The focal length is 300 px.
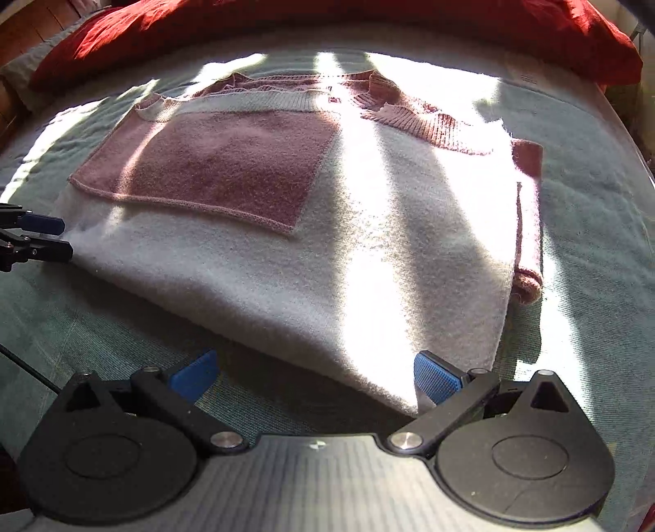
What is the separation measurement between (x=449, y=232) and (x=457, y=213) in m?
0.02

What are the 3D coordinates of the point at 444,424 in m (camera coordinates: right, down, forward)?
(0.030, 0.034, 0.061)

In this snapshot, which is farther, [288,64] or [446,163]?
[288,64]

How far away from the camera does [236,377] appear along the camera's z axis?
16.6 cm

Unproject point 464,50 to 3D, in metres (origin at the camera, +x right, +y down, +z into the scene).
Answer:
(0.237, -0.368, 0.338)

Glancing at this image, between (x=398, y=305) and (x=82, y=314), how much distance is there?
0.803 ft

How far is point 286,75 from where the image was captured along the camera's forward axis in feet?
1.06

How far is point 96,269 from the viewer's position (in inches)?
8.35

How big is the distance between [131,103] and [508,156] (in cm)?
56.5

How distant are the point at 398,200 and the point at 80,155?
1.589 ft

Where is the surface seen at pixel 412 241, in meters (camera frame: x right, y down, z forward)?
(0.057, -0.023, 0.175)

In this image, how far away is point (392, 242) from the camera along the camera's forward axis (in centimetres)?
17.7

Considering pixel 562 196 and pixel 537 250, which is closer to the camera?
pixel 537 250

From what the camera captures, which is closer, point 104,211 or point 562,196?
point 562,196

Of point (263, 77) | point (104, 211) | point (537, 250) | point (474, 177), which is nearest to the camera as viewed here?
point (537, 250)

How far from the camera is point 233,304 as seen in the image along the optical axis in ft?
0.57

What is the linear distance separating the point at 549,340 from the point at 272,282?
186 millimetres

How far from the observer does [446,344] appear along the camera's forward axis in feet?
0.48

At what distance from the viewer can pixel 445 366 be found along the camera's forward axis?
4.22 inches

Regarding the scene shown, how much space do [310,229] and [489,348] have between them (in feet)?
0.42

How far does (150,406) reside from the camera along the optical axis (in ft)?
0.23

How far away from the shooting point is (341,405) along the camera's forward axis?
15.4 centimetres

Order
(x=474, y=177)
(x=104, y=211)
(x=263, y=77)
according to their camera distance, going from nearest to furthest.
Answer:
1. (x=474, y=177)
2. (x=104, y=211)
3. (x=263, y=77)
